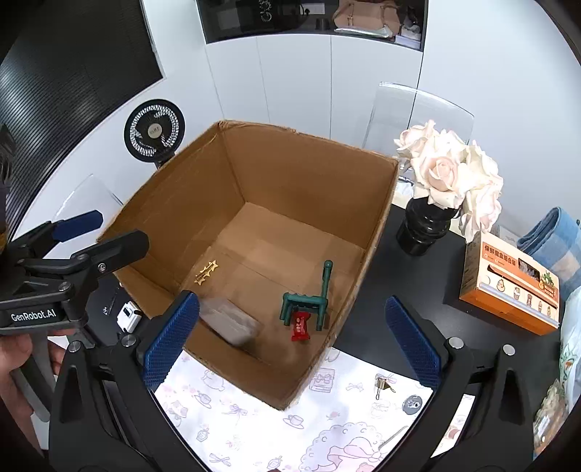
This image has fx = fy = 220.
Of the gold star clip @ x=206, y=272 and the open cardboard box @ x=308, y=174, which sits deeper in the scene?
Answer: The gold star clip
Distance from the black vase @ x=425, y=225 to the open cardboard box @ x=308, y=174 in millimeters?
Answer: Around 217 mm
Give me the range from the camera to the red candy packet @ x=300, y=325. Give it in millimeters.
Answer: Around 327 mm
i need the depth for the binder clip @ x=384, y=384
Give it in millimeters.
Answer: Around 278 mm
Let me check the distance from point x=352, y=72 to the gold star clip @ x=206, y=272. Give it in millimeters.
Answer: Around 1055 mm
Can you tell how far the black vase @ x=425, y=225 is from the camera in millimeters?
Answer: Around 335 mm
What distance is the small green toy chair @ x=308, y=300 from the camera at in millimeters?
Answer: Around 299 mm
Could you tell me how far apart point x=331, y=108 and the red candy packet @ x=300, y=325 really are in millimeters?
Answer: Around 1130 mm
